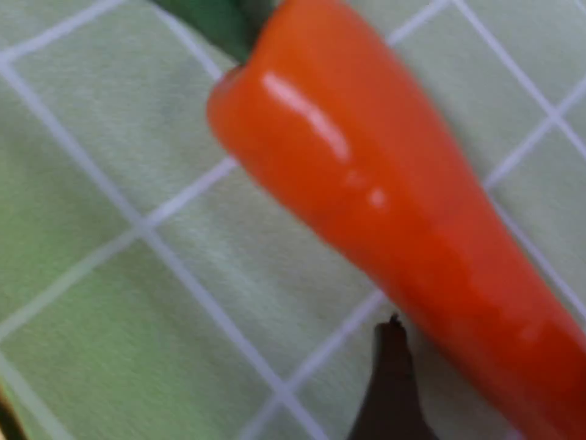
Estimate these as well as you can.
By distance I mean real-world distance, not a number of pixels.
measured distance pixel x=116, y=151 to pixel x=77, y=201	1.5 centimetres
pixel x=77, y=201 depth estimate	12.5 centimetres
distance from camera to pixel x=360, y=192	11.6 centimetres
